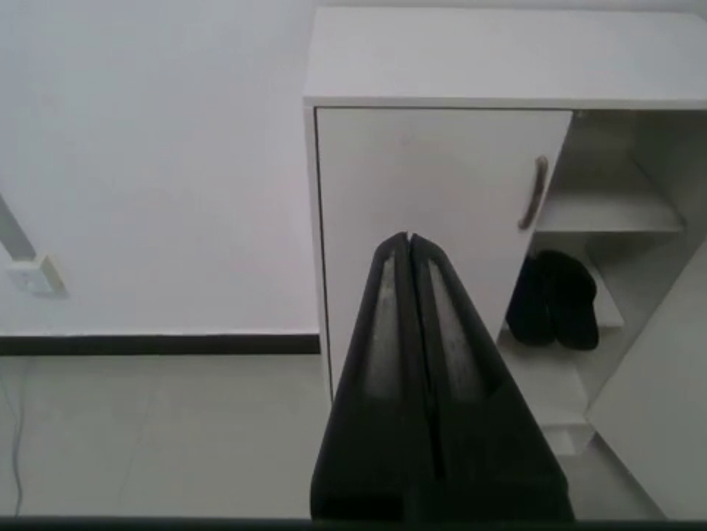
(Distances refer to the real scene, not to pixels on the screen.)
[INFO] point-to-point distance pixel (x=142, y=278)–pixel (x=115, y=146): 0.287 metres
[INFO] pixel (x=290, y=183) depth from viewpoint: 0.784 metres
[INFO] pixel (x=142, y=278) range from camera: 0.935 metres
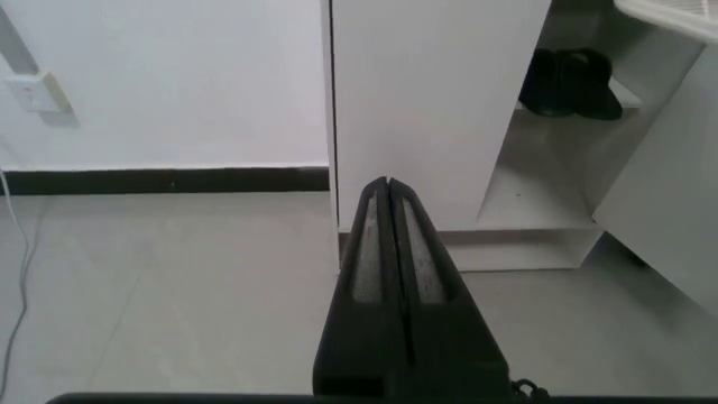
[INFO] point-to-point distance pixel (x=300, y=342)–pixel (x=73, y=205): 0.639 metres
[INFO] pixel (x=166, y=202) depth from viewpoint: 0.855 metres
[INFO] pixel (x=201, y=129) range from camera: 0.767 metres
